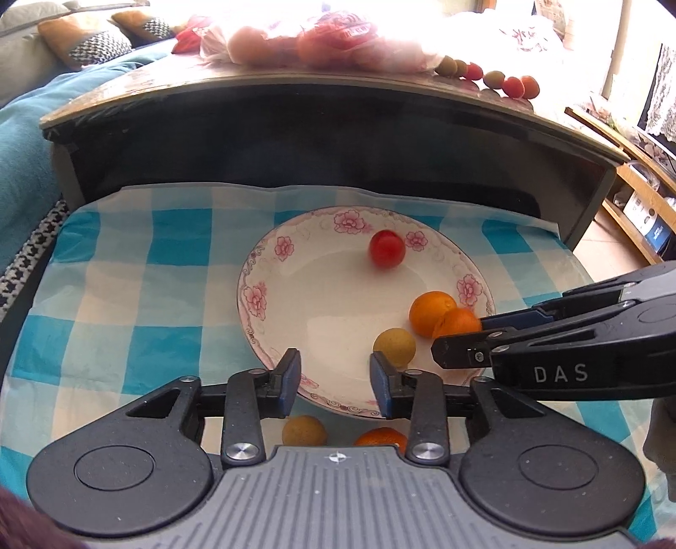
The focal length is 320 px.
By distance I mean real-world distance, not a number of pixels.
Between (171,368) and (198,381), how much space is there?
11.7cm

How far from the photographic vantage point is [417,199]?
282 millimetres

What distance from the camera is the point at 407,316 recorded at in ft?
0.77

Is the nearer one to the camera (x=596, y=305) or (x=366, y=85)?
(x=596, y=305)

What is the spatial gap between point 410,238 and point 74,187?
32.0 cm

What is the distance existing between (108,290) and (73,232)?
8.2 cm

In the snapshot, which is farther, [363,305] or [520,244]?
[520,244]

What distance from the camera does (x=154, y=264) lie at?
23.4 centimetres

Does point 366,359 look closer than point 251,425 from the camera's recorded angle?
No

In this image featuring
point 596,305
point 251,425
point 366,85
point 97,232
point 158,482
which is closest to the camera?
point 158,482

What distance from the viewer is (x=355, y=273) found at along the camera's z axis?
0.25 metres

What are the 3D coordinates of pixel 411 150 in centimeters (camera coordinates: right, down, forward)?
(6.7, -12.1, 25.7)

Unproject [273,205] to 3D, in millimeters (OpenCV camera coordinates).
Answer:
(-55, -71, 268)

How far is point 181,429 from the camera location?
0.07 meters

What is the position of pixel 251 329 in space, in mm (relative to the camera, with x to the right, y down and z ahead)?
(-51, 26, 183)

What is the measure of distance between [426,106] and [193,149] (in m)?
0.19

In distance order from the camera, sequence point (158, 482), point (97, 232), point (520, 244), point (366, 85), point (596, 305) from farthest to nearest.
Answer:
1. point (520, 244)
2. point (97, 232)
3. point (366, 85)
4. point (596, 305)
5. point (158, 482)

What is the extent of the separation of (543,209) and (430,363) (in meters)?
0.28

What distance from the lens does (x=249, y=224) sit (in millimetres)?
269

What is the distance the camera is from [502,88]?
0.885ft

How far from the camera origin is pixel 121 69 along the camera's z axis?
1.183ft

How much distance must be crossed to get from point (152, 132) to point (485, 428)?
0.28 metres

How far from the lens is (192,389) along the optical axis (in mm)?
88
